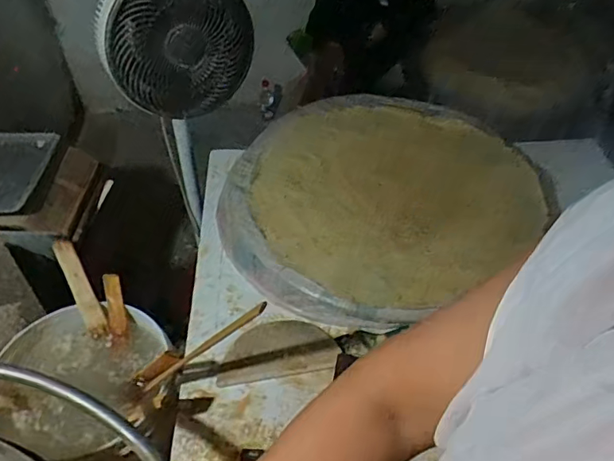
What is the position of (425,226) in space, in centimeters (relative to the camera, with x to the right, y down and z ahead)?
(23.9, -0.9, 105.8)

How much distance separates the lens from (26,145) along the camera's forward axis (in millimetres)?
1487

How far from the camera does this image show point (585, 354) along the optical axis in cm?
25.0

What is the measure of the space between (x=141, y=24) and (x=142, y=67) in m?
0.083

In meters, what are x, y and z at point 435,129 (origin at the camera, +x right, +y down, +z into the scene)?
(0.301, -0.236, 1.226)

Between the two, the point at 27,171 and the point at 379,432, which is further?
the point at 27,171

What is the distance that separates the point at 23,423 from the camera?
32.03 inches

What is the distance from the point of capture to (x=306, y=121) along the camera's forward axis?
1206mm

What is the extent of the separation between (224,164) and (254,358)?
532mm

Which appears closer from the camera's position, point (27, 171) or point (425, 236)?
point (425, 236)

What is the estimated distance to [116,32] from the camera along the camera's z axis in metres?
0.929

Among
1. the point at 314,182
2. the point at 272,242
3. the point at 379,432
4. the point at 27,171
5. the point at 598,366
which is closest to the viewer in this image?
the point at 598,366

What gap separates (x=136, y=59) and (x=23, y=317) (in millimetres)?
548

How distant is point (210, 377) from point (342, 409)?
1.609 feet

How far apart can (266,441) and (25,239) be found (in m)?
0.781

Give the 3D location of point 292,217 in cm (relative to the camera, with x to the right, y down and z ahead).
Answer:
(-3.0, -2.7, 106.7)

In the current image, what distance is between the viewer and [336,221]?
3.484 ft

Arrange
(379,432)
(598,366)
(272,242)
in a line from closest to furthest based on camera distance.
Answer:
(598,366), (379,432), (272,242)

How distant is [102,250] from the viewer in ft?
5.899

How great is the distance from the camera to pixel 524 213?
3.563 feet

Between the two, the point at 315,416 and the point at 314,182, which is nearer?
the point at 315,416

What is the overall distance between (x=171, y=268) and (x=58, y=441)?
1.143m

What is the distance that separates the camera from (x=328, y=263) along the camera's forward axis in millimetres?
968
